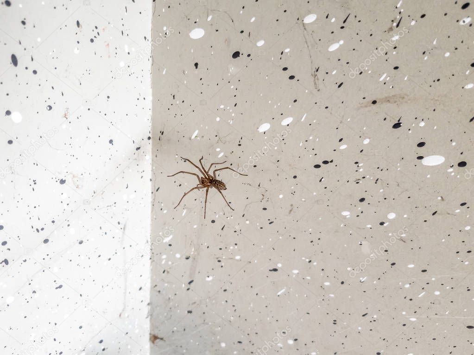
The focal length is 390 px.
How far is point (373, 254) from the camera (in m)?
0.289
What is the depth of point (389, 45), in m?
0.241
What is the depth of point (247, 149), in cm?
29.1
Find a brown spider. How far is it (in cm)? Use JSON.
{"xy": [206, 180], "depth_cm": 29.5}
